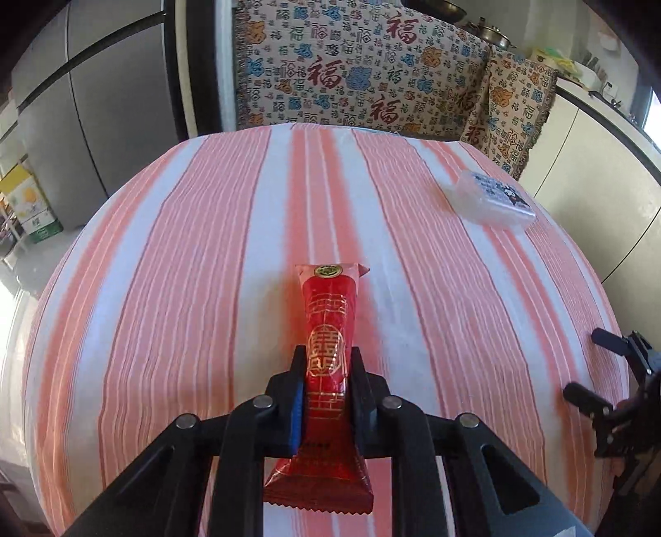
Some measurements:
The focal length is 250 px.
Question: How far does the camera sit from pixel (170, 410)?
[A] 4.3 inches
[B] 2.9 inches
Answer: A

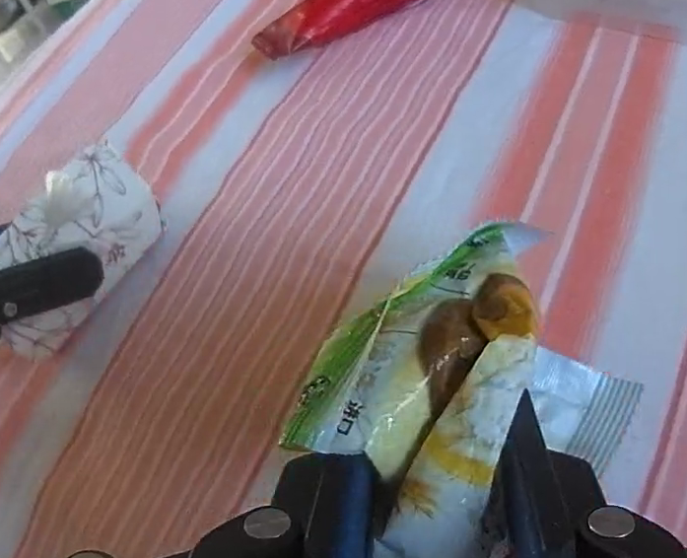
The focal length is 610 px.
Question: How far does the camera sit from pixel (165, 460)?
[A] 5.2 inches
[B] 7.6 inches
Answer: B

